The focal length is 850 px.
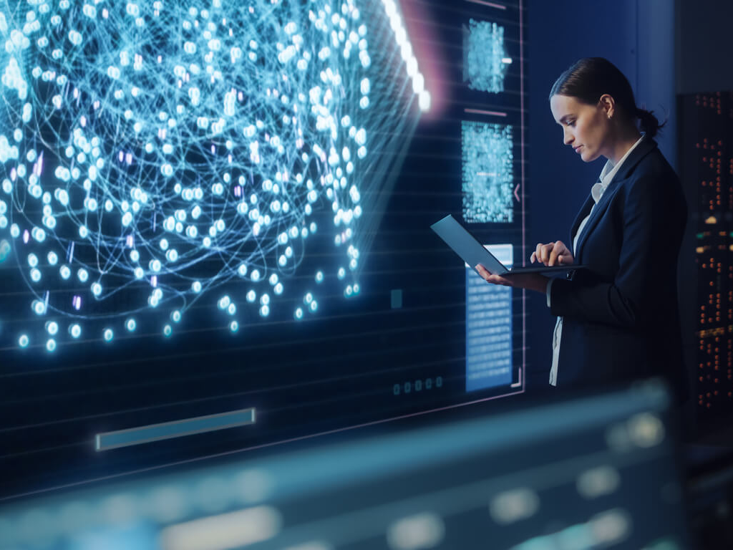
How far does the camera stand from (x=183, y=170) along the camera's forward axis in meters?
2.74

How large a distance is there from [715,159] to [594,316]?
8.74 ft

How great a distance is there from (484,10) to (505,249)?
105cm

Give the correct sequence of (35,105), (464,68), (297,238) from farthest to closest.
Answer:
(464,68) → (297,238) → (35,105)

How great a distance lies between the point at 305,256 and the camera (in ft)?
10.2

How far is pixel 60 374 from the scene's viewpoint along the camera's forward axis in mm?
2515

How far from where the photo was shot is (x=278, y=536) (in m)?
0.39

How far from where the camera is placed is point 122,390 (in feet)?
8.67

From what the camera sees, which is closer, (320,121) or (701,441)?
(320,121)

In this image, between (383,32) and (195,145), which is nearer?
(195,145)

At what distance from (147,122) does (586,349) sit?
159cm

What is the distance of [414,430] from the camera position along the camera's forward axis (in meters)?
0.45

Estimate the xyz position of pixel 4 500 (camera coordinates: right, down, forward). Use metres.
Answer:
(-0.15, 0.10, 0.36)

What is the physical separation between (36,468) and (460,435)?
2.28 m

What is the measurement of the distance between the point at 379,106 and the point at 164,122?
0.98 metres

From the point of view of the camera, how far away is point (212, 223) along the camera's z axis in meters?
2.82

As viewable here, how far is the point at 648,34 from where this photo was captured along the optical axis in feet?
11.8

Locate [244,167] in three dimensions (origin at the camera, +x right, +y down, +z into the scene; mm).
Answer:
(-418, -369, 2899)

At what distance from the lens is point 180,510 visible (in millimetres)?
372

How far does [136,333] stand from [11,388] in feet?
1.34

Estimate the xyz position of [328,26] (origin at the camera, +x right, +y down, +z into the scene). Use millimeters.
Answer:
(-143, -929, 3166)

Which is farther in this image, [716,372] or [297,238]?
[716,372]

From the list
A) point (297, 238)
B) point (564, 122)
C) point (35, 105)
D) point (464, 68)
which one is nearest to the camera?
point (564, 122)
